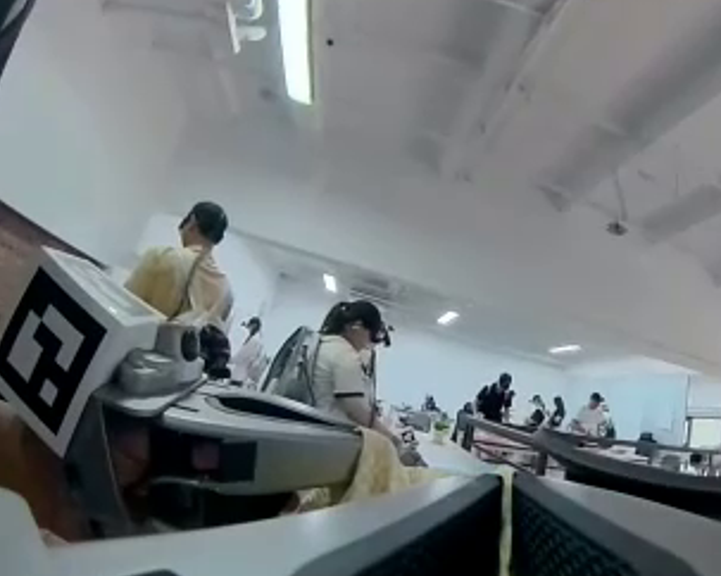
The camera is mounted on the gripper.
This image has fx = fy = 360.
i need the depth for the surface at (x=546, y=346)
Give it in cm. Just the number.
495.6

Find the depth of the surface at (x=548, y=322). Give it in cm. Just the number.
375.7

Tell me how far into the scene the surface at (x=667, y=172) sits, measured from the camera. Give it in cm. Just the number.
266.9

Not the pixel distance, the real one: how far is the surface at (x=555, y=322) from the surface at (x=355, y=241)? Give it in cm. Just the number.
248.7

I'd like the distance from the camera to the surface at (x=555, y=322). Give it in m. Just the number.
3.757

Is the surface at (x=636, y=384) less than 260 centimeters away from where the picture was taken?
No.

